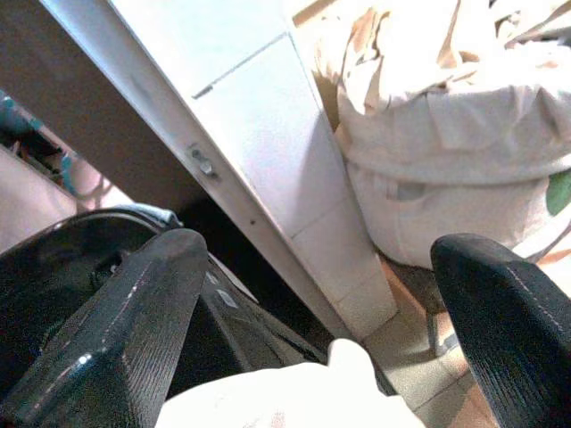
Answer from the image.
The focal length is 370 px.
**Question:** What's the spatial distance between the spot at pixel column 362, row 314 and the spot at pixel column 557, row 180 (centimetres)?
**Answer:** Looks like 54.2 centimetres.

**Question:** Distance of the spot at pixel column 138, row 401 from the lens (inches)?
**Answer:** The camera is 2.6 inches from the spot at pixel column 138, row 401.

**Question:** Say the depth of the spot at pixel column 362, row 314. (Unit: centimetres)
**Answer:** Somewhere near 89.0 centimetres.

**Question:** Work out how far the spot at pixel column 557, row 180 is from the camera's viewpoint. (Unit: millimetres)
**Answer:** Its depth is about 463 millimetres.

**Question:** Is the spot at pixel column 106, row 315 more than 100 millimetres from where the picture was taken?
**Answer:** No

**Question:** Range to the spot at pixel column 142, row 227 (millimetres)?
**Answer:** It's 312 millimetres away.

